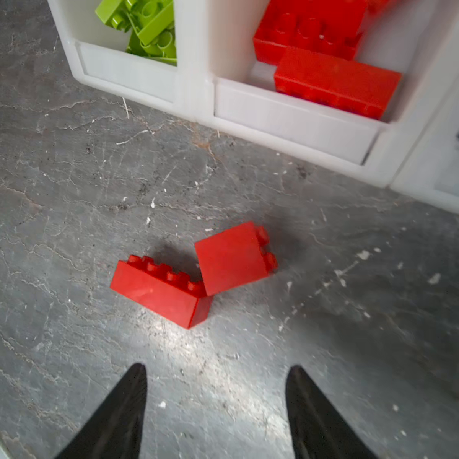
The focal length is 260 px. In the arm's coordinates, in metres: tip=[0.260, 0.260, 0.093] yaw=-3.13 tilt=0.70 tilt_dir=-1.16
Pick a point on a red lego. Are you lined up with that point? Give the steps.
Red lego: pixel (162, 289)
Where the gripper would land, going straight down: (260, 334)
Offset right in the picture ≈ -0.056 m
Offset up in the picture ≈ 0.027 m
Picture right, in the arm's axes = (cos(yaw), sin(yaw)) = (cos(-3.13), sin(-3.13)) = (-1.000, -0.012)
Picture up, in the arm's axes = (-sin(yaw), cos(yaw)) = (0.012, -1.000)
Move = offset right · picture right + offset up · picture up = -0.056 · (-1.000, -0.012) + 0.027 · (0.012, -1.000) = (0.056, -0.026) m
New position = tip + move = (0.260, 0.260) + (0.056, -0.026) = (0.316, 0.234) m
Distance to move = √(0.056² + (-0.026)²) = 0.062 m
Lined up (within 0.02 m)? 0.062 ≥ 0.02, so no
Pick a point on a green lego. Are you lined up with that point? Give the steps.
Green lego: pixel (152, 16)
Where the gripper would land, going straight down: (260, 334)
Offset right in the picture ≈ -0.062 m
Offset up in the picture ≈ 0.196 m
Picture right, in the arm's axes = (cos(yaw), sin(yaw)) = (cos(-3.13), sin(-3.13)) = (-1.000, -0.012)
Picture up, in the arm's axes = (-sin(yaw), cos(yaw)) = (0.012, -1.000)
Move = offset right · picture right + offset up · picture up = -0.062 · (-1.000, -0.012) + 0.196 · (0.012, -1.000) = (0.064, -0.195) m
New position = tip + move = (0.260, 0.260) + (0.064, -0.195) = (0.324, 0.065) m
Distance to move = √(0.064² + (-0.195)²) = 0.205 m
Lined up (within 0.02 m)? 0.205 ≥ 0.02, so no
